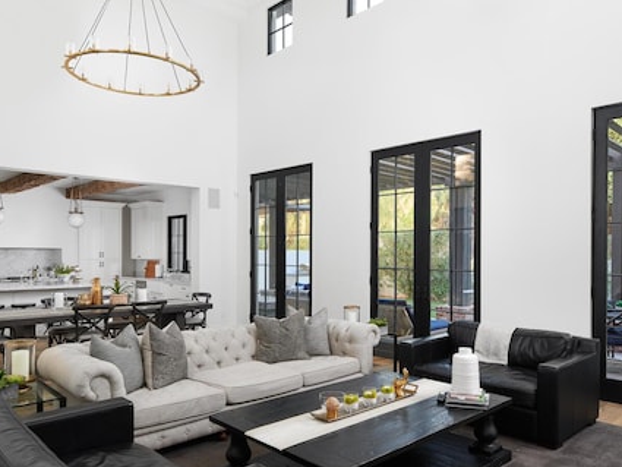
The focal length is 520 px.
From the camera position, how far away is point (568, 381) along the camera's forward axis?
365cm

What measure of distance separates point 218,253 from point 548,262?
5395mm

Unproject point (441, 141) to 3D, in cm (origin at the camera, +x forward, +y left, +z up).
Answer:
(606, -153, 107)

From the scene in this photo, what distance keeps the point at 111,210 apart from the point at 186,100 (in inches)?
198

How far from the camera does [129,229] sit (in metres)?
12.8

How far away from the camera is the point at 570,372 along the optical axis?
3.69 m

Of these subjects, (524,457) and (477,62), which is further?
(477,62)

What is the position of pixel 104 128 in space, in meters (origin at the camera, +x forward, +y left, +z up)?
(7.64, 2.98, 1.51)

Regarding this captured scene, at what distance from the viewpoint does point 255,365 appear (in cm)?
454

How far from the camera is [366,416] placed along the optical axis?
3057 mm

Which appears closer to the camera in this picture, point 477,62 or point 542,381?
point 542,381

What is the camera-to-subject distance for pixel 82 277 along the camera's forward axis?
37.8 ft

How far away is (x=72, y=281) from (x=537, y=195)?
8372 mm

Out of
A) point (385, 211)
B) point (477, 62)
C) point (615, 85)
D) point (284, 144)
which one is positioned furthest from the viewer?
point (284, 144)

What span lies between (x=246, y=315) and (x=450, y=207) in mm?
4249

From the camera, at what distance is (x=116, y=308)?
601cm

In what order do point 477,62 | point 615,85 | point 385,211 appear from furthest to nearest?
1. point 385,211
2. point 477,62
3. point 615,85

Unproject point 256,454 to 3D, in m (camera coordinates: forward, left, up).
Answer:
(3.50, 0.37, -1.52)

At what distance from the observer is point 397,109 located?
6471mm

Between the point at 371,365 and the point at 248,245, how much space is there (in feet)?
13.9

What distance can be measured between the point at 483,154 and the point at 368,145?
170 centimetres

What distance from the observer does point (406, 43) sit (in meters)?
6.38

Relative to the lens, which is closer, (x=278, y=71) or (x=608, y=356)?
(x=608, y=356)
